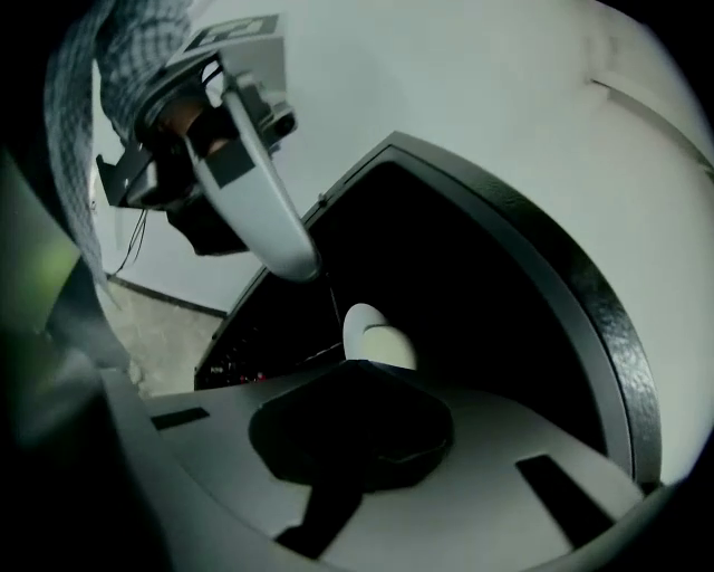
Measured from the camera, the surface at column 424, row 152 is 0.098m away.
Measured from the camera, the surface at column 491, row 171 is 0.491m away.
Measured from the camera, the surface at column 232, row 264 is 0.542m away.
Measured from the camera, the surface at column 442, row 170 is 0.085m away.
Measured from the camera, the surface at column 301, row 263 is 0.080m away.
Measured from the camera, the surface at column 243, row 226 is 0.065m away.
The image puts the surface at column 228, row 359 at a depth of 0.365m.
